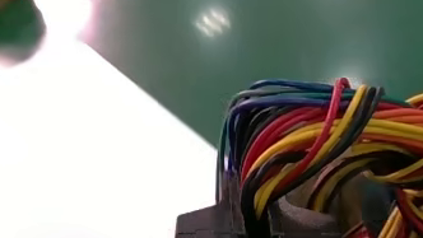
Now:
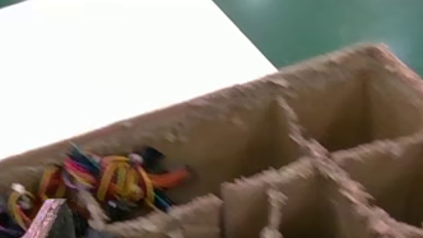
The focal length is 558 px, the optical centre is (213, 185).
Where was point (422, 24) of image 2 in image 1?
[388, 37]
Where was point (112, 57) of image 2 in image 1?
[8, 182]
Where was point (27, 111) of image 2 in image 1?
out of view
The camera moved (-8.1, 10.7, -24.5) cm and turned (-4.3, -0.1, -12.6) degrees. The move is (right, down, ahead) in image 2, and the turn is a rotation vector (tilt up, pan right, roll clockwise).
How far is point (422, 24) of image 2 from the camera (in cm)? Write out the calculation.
Same point in image 1: (388, 37)
Lens distortion: small
Without the rotation = (388, 37) rotated by (4.3, 0.1, 12.6) degrees = (426, 35)
Parallax in y = 35 - 24 = 11 px
Pixels from centre = 35 - 185 = -150 px
Depth = (focal length * move down - pixels from centre * move ahead) / parallax = (558 * 10.7 - (-150) * (-24.5)) / 11 = (5970.6 - 3675) / 11 = 2295.6 / 11 = 208.7 cm
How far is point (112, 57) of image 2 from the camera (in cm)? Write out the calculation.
Same point in image 1: (8, 182)
Lens distortion: small
Without the rotation = (8, 182) rotated by (4.3, 0.1, 12.6) degrees = (18, 95)
Parallax in x = 18 - 112 = -94 px
Pixels from centre = 18 - 213 = -195 px
Depth = (focal length * move right - pixels from centre * move ahead) / parallax = (558 * (-8.1) - (-195) * (-24.5)) / (-94) = (-4519.8 - 4777.5) / (-94) = -9297.3 / (-94) = 98.9 cm
